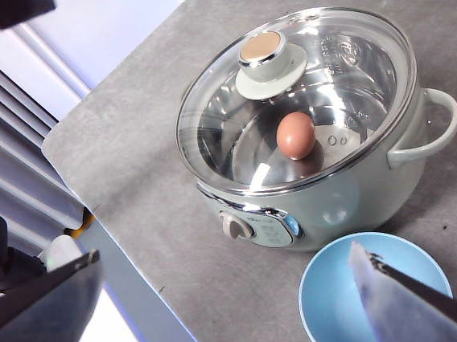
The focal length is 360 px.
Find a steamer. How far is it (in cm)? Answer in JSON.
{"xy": [313, 192], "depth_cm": 29.6}
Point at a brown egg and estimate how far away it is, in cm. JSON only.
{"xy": [296, 135], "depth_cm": 38.1}
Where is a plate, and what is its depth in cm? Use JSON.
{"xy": [333, 307], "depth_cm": 34.5}
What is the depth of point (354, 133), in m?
0.422
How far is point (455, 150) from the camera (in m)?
0.395
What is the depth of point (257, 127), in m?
0.449
